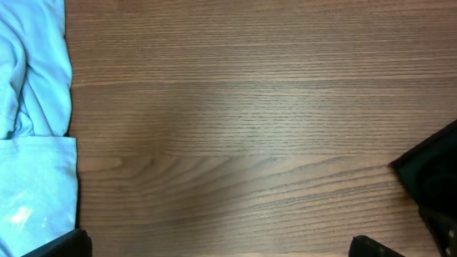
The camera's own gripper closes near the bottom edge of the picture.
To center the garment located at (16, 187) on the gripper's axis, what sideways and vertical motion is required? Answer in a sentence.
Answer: Move the gripper 22.8 centimeters to the left and 9.6 centimeters down.
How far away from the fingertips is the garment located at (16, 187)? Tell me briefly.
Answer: Close to 30.4 centimeters.
